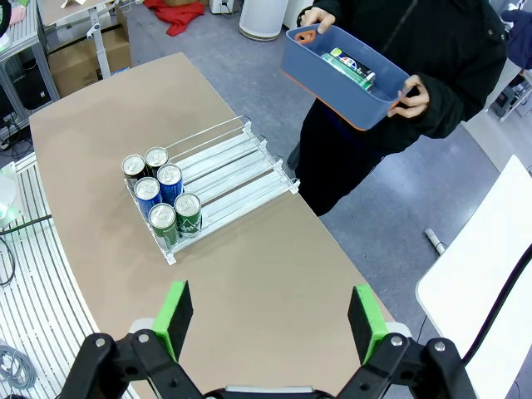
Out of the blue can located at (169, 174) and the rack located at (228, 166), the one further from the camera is the rack.
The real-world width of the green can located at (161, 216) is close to 1.8 in.
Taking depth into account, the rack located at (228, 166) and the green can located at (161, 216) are 11.1 in apart.
